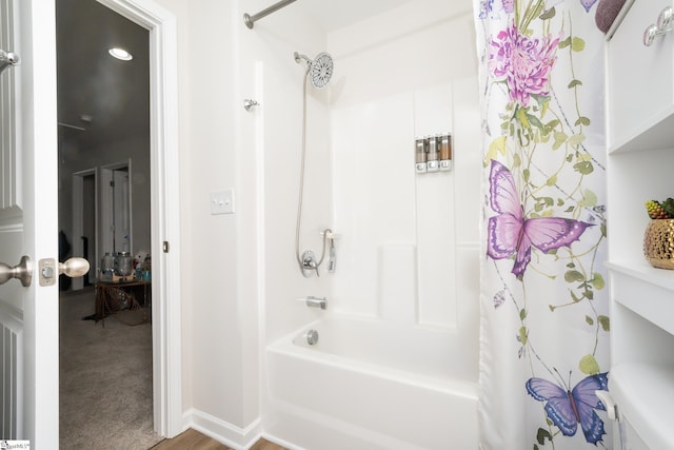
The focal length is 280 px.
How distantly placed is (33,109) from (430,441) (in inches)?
58.4

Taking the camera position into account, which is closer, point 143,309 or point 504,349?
point 504,349

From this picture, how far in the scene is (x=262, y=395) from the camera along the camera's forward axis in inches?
57.1

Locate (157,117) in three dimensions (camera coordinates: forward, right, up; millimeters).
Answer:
(1469, -929, 556)

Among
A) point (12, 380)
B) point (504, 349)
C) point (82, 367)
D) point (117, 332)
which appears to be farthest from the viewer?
point (117, 332)

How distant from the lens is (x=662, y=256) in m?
0.61

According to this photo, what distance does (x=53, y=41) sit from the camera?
608 mm

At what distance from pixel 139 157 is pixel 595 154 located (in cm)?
523

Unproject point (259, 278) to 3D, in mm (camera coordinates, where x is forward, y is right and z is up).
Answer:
(1497, -408, -283)

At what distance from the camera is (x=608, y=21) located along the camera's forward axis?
2.49 feet

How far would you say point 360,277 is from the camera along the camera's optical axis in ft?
6.50

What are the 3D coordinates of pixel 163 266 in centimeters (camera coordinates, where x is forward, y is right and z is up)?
(145, -88, -21)

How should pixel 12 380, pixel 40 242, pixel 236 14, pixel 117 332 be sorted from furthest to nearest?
pixel 117 332, pixel 236 14, pixel 12 380, pixel 40 242

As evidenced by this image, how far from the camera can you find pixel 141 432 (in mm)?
1460

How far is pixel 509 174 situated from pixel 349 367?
975mm

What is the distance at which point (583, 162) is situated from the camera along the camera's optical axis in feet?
2.91

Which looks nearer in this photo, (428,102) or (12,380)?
(12,380)

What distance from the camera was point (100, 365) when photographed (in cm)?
225

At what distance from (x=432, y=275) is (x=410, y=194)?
20.6 inches

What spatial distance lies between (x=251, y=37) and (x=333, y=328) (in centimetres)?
179

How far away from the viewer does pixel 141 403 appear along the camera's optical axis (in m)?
1.72

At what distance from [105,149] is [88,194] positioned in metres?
1.12

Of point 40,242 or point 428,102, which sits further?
point 428,102
